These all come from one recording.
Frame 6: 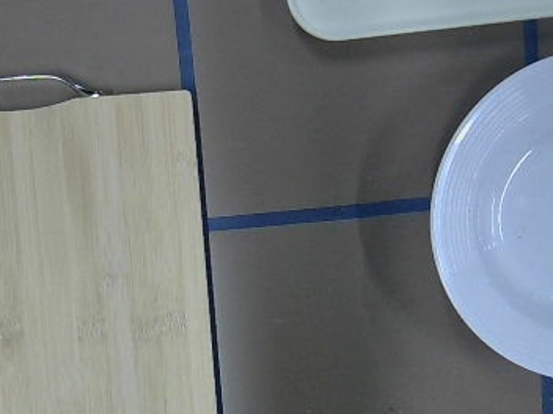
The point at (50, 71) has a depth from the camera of 504 millimetres.
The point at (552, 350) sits 513 millimetres from the camera.
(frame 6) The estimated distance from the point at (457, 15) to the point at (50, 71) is 285 millimetres.
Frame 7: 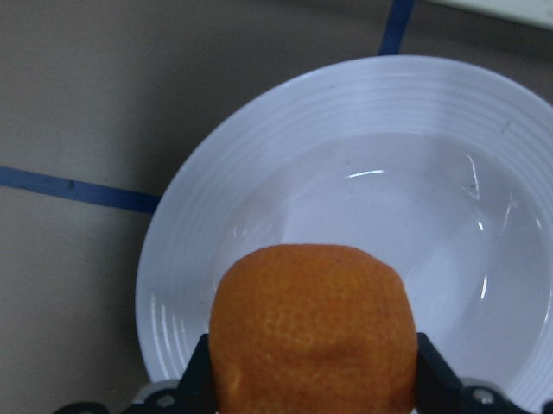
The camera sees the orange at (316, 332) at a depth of 120 millimetres.
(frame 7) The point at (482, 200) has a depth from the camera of 189 millimetres.
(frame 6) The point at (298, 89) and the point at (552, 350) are 250 millimetres apart.
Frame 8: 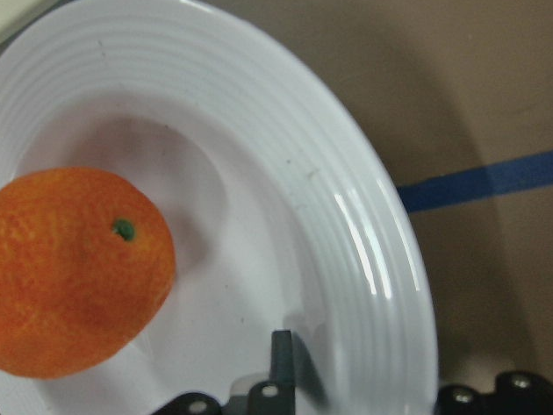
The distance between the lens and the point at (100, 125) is 153 millimetres.
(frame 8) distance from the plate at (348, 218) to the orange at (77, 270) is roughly 79 millimetres
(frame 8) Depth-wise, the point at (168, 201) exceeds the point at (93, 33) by 26 millimetres.
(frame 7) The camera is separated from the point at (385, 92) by 163 millimetres.
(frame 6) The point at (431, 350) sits 533 millimetres from the camera.
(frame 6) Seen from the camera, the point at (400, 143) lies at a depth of 528 millimetres.
